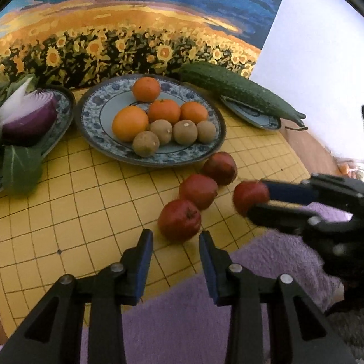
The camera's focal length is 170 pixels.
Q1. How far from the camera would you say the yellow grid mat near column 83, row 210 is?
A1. 4.7in

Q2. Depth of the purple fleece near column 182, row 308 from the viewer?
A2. 3.9in

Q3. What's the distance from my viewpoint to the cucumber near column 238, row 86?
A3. 9.0in

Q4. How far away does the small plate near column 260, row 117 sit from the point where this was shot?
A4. 11.2in

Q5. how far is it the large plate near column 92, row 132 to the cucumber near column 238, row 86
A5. 8.6in

